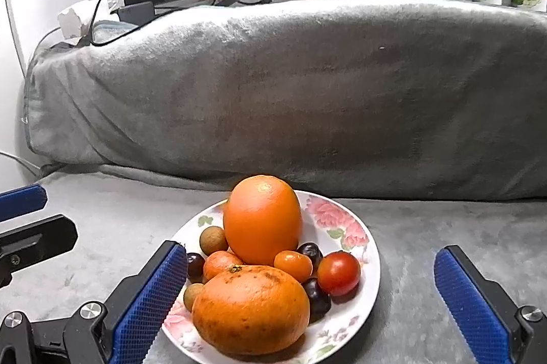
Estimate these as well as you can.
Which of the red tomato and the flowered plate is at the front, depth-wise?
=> The red tomato.
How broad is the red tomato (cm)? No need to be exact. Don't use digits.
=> Three centimetres.
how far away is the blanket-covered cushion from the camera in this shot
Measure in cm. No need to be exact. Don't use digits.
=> Twenty-seven centimetres.
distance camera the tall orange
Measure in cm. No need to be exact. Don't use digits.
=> Twenty-three centimetres.
